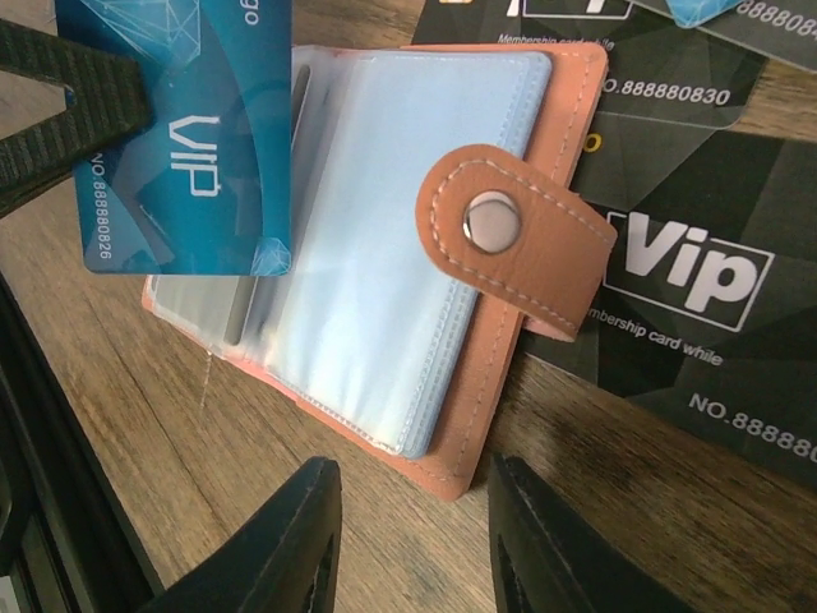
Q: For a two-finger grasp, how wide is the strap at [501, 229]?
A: 22 mm
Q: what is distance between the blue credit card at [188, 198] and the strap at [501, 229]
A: 87 mm
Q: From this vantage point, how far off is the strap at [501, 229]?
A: 78 mm
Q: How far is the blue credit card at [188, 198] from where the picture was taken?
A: 127 mm
